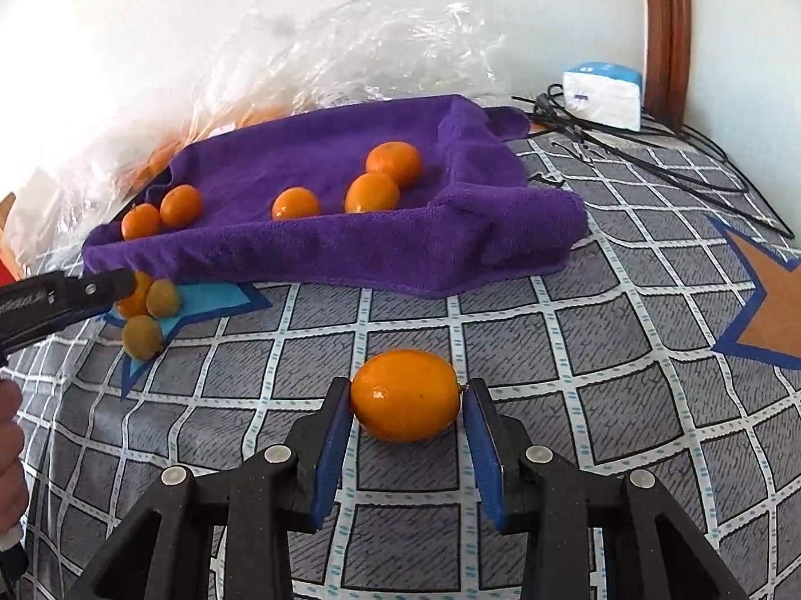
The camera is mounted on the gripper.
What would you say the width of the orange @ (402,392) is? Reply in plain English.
The real-world width of the orange @ (402,392) is close to 3.5 centimeters.
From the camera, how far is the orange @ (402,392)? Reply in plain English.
The orange @ (402,392) lies at roughly 10.3 centimeters from the camera.
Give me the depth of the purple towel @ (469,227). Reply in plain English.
The purple towel @ (469,227) has a depth from the camera of 15.3 centimeters.
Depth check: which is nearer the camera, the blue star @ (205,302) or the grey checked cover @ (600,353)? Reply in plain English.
Of the blue star @ (205,302) and the grey checked cover @ (600,353), the shallower in depth is the grey checked cover.
